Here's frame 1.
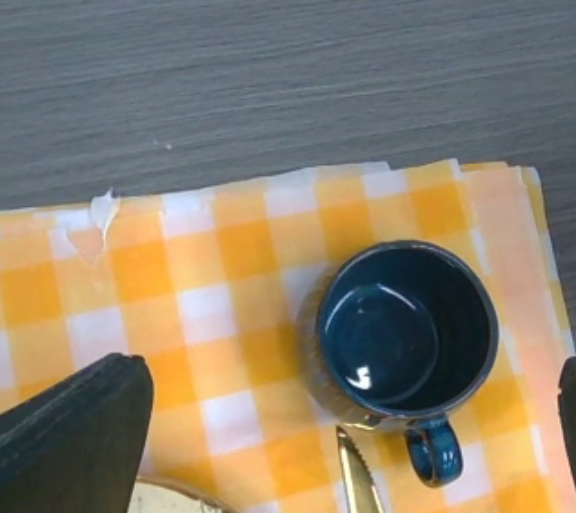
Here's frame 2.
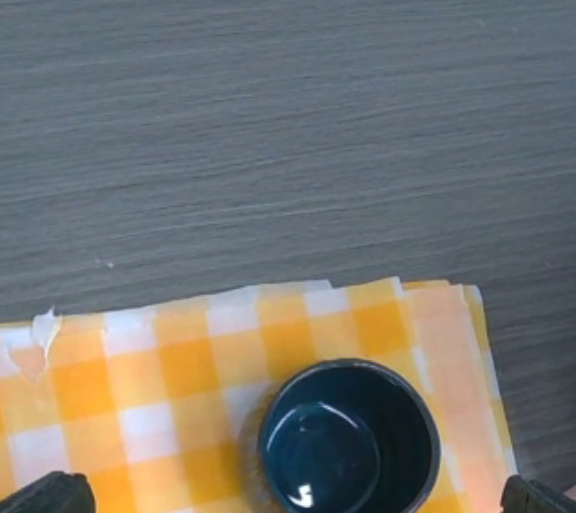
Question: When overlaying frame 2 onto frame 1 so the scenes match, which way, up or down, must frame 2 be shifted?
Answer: up

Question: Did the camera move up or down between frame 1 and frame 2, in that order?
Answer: up

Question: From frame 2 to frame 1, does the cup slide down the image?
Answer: no

